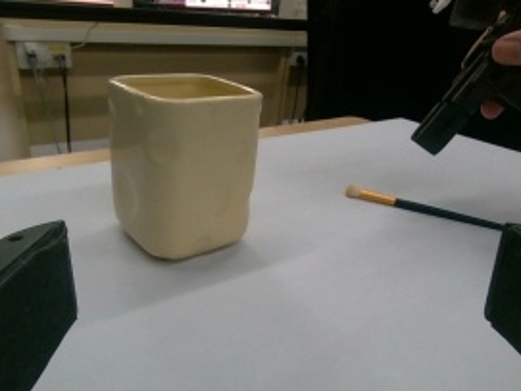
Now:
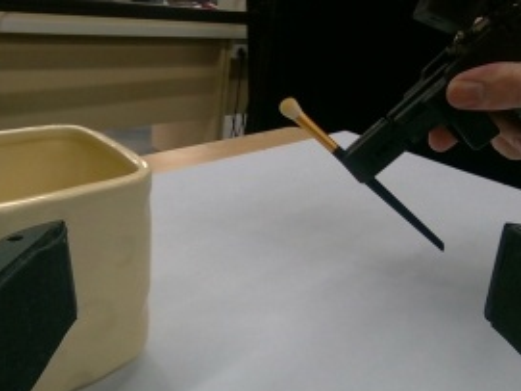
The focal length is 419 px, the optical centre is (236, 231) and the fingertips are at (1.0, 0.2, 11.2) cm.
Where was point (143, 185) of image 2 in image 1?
[257, 104]
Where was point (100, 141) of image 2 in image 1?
[222, 82]
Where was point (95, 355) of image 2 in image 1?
[215, 225]
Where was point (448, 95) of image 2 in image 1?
[494, 54]
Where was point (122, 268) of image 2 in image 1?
[239, 161]
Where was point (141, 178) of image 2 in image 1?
[256, 98]
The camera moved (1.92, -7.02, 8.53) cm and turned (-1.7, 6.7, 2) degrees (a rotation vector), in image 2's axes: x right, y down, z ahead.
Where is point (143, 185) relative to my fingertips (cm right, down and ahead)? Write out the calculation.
Match in image 1: (257, 104)
Lens distortion: small
Corrected for the turn = (257, 104) rotated by (1.7, -6.7, -2) degrees = (203, 90)
Disparity in y = 90 - 185 = -95 px
Pixels from centre = 90 - 231 = -141 px
Depth = (focal length * move down - pixels from centre * move ahead) / disparity = (419 * (-7.02) - (-141) * 8.53) / (-95) = (-2941.38 - (-1202.73)) / (-95) = -1738.65 / (-95) = 18.3 cm
Right of the camera = (x - centre x) * depth / focal length = (143 - 236) * 18.3 / 419 = -4.1 cm
Down from the camera = (y - centre y) * depth / focal length = (185 - 231) * 18.3 / 419 = -2.0 cm
Offset = (right, down, depth) - fingertips = (-4.1, -2.0, 18.3) - (1.0, 0.2, 11.2) = (-5.1, -2.2, 7.1) cm
Between the fingers? no
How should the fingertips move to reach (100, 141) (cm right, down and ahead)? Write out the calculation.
Match in image 1: (222, 82)
Lens distortion: small
Corrected for the turn = (222, 82) rotated by (1.7, -6.7, -2) degrees = (167, 67)
Disparity in y = 67 - 141 = -74 px
Pixels from centre = 67 - 231 = -164 px
Depth = (focal length * move down - pixels from centre * move ahead) / disparity = (419 * (-7.02) - (-164) * 8.53) / (-74) = (-2941.38 - (-1398.92)) / (-74) = -1542.46 / (-74) = 20.8 cm
Right of the camera = (x - centre x) * depth / focal length = (100 - 236) * 20.8 / 419 = -6.8 cm
Down from the camera = (y - centre y) * depth / focal length = (141 - 231) * 20.8 / 419 = -4.5 cm
Offset = (right, down, depth) - fingertips = (-6.8, -4.5, 20.8) - (1.0, 0.2, 11.2) = (-7.8, -4.7, 9.6) cm
Between the fingers? no
